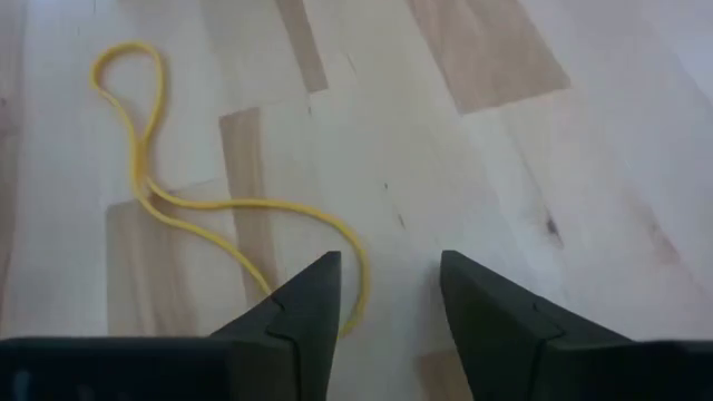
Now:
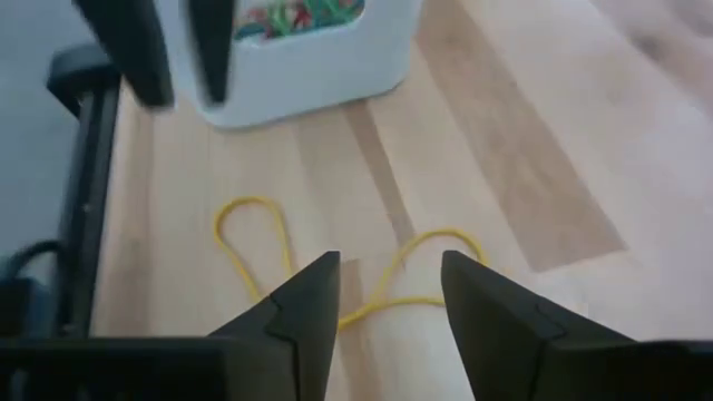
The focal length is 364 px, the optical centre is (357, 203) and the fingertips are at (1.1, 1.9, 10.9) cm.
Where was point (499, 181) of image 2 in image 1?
[433, 24]
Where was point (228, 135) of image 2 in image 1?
out of view
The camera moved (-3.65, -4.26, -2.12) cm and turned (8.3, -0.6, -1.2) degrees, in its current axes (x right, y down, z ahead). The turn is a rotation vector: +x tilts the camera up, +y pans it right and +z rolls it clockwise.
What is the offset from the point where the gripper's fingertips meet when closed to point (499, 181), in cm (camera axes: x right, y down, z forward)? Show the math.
Same point in image 1: (433, 24)
Lens distortion: small
Corrected for the turn = (433, 24) rotated by (-8.3, 0.6, 1.2) degrees = (436, 87)
Parallax in y = 87 − 181 = -94 px
Pixels from centre = 87 − 203 = -116 px
Depth = (focal length × move down − pixels from centre × move ahead) ÷ parallax = (364 × (-4.26) − (-116) × (-2.12)) ÷ (-94) = (-1550.64 − 245.92) ÷ (-94) = -1796.56 ÷ (-94) = 19.1 cm
Right of the camera = (x − centre x) × depth ÷ focal length = (499 − 357) × 19.1 ÷ 364 = 7.5 cm
Down from the camera = (y − centre y) × depth ÷ focal length = (181 − 203) × 19.1 ÷ 364 = -1.2 cm
From the fingertips = (right, down, depth) − fingertips = (7.5, -1.2, 19.1) − (1.1, 1.9, 10.9) = (6.4, -3.1, 8.2) cm
Between the fingers? no
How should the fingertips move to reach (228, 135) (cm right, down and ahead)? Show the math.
Same point in image 1: out of view, so can't triangulate
Depth by eye ≈ 20.1 cm
Right of the camera = (x − centre x) × depth ÷ focal length = (228 − 357) × 20.1 ÷ 364 = -7.1 cm
Down from the camera = (y − centre y) × depth ÷ focal length = (135 − 203) × 20.1 ÷ 364 = -3.8 cm
From the fingertips = (right, down, depth) − fingertips = (-7.1, -3.8, 20.1) − (1.1, 1.9, 10.9) = (-8.2, -5.7, 9.2) cm
Between the fingers? no
